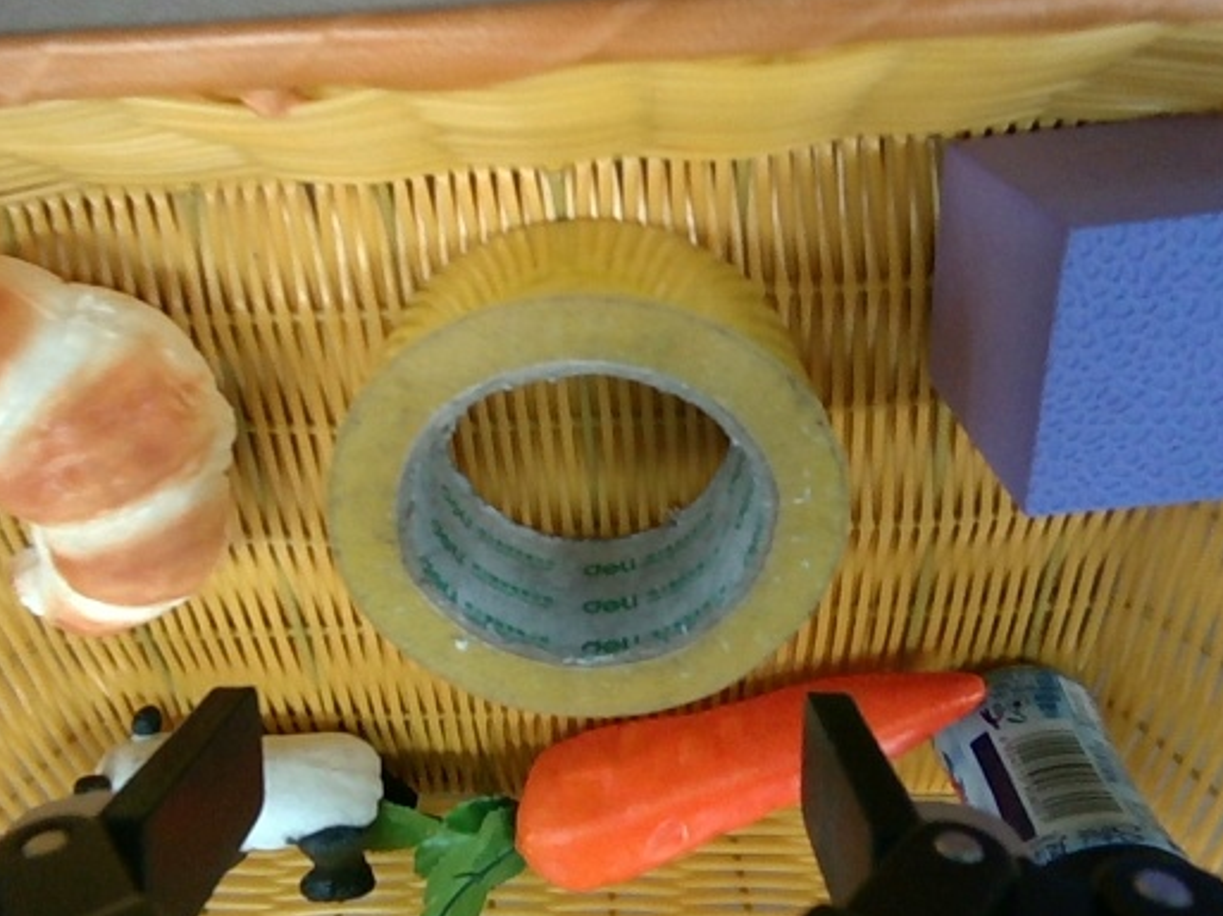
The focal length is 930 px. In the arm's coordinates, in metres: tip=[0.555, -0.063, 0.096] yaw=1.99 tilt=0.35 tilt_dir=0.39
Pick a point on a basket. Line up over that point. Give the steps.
Basket: pixel (287, 213)
Spot straight below the gripper: (554, 475)
Offset right in the picture ≈ -0.061 m
Offset up in the picture ≈ 0.073 m
Picture right, in the arm's axes = (cos(yaw), sin(yaw)) = (cos(1.99), sin(1.99)) = (-0.407, 0.913)
Picture up, in the arm's axes = (-sin(yaw), cos(yaw)) = (-0.913, -0.407)
Move = offset right * picture right + offset up * picture up = -0.061 * (-0.407, 0.913) + 0.073 * (-0.913, -0.407) = (-0.042, -0.085) m
New position = tip + move = (0.555, -0.063) + (-0.042, -0.085) = (0.513, -0.148) m
Length of the move = sqrt((-0.042)^2 + (-0.085)^2) = 0.095 m
Lined up before moving (within 0.02 m)? 0.095 >= 0.02, so no
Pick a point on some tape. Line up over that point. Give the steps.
Tape: pixel (573, 626)
Spot straight below the gripper: (554, 475)
Offset right in the picture ≈ 0.005 m
Offset up in the picture ≈ -0.022 m
Picture right, in the arm's axes = (cos(yaw), sin(yaw)) = (cos(1.99), sin(1.99)) = (-0.407, 0.913)
Picture up, in the arm's axes = (-sin(yaw), cos(yaw)) = (-0.913, -0.407)
Move = offset right * picture right + offset up * picture up = 0.005 * (-0.407, 0.913) + (-0.022) * (-0.913, -0.407) = (0.018, 0.014) m
New position = tip + move = (0.555, -0.063) + (0.018, 0.014) = (0.573, -0.049) m
Length of the move = sqrt(0.018^2 + 0.014^2) = 0.023 m
Lined up before moving (within 0.02 m)? 0.023 >= 0.02, so no
